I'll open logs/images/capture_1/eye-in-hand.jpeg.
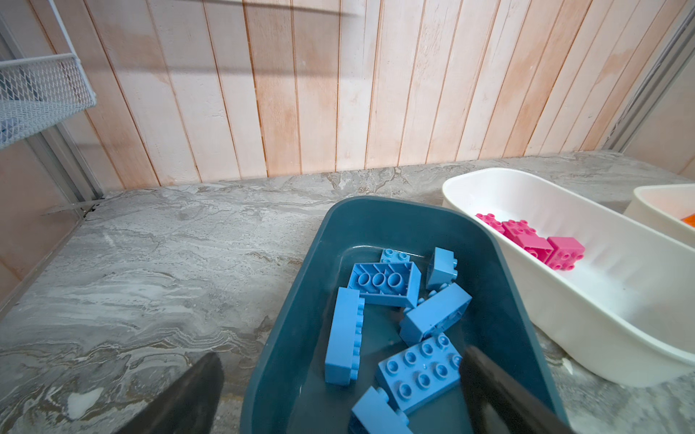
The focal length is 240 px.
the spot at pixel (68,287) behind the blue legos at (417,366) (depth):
66 millimeters
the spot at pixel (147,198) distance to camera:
375 millimeters
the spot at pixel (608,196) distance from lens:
442 millimeters
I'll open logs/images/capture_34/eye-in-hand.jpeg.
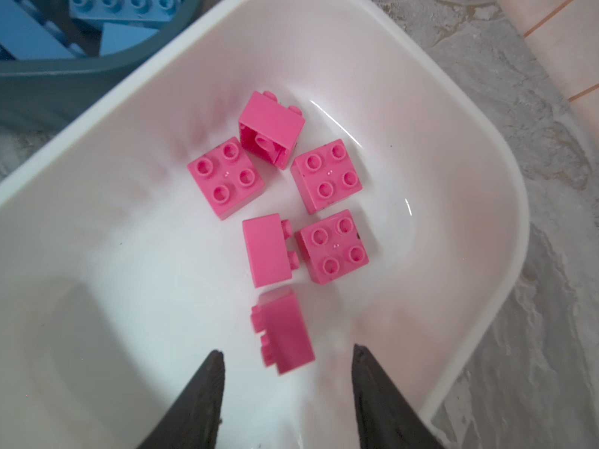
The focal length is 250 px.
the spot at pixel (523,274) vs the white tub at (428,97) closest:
The white tub at (428,97)
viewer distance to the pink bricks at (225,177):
136 millimeters
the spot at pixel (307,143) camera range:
165 millimeters
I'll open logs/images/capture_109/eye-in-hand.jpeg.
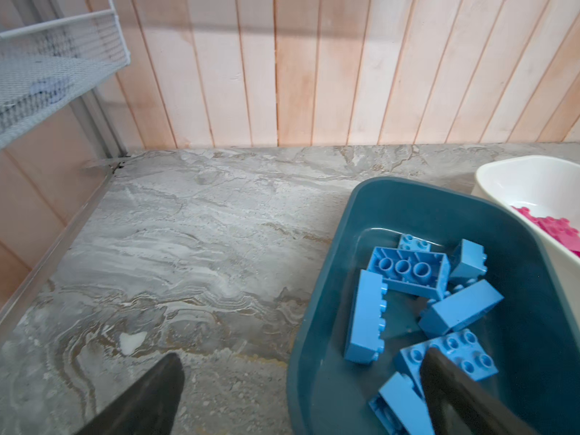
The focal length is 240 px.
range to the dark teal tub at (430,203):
255 millimeters
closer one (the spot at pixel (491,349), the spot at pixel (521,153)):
The spot at pixel (491,349)
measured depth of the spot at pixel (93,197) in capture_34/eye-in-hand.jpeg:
109 millimeters
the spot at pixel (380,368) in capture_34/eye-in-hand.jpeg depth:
82 millimeters
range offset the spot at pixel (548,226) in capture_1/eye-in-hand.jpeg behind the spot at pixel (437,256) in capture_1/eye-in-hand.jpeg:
74 millimeters
